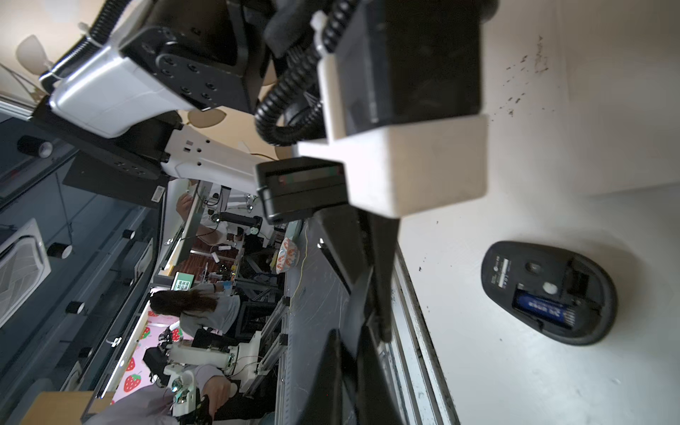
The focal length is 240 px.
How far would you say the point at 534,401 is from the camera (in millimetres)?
177

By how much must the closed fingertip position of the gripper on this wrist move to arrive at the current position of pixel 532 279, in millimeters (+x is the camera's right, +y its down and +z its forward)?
(140, -3, 80)

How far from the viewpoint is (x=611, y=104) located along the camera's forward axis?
0.18 meters

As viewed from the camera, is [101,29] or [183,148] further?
[183,148]

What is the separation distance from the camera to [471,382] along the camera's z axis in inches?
8.64

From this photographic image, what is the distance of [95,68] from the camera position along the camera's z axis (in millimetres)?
166

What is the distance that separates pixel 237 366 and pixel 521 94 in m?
1.13

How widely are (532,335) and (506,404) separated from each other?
0.06 m

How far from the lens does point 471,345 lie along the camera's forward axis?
227 mm

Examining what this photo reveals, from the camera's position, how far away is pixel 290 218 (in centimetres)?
14.4

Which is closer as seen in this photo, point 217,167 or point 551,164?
point 551,164

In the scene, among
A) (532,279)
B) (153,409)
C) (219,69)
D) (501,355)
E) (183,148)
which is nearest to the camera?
(219,69)

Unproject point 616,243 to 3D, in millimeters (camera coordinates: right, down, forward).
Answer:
(185, 21, 160)

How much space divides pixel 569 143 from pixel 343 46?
0.23 m

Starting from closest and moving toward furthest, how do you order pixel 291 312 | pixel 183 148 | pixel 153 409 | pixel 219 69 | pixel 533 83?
1. pixel 219 69
2. pixel 533 83
3. pixel 183 148
4. pixel 291 312
5. pixel 153 409

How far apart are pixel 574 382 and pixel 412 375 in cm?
15.9

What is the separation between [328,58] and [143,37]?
13.3 cm

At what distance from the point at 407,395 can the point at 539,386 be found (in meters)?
0.15

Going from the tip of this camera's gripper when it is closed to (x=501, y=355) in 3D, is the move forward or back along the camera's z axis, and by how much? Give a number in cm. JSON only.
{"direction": "forward", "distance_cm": 10.7}

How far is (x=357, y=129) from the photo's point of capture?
0.06m

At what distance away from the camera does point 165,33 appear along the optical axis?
127mm

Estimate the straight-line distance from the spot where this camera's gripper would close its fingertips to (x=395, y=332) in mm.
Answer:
260

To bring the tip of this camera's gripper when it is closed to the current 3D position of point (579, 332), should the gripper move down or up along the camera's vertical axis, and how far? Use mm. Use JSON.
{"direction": "down", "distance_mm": 21}

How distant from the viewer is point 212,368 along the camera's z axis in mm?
929

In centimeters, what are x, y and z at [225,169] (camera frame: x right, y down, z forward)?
(-18.0, -5.9, 36.8)

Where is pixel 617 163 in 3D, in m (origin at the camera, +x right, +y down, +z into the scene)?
(0.195, -0.031, 0.167)

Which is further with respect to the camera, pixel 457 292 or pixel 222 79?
pixel 457 292
